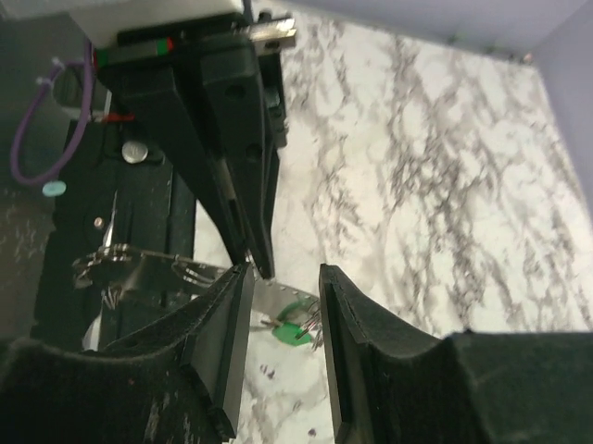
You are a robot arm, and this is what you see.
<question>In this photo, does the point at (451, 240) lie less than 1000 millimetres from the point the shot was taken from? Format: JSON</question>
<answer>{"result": true}</answer>
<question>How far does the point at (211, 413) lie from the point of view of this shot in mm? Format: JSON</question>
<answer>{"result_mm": 85}</answer>
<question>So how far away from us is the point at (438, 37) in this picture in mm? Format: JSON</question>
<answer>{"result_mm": 763}</answer>
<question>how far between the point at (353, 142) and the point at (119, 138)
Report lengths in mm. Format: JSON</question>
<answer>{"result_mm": 332}</answer>
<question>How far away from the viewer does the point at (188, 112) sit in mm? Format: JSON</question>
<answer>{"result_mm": 145}</answer>
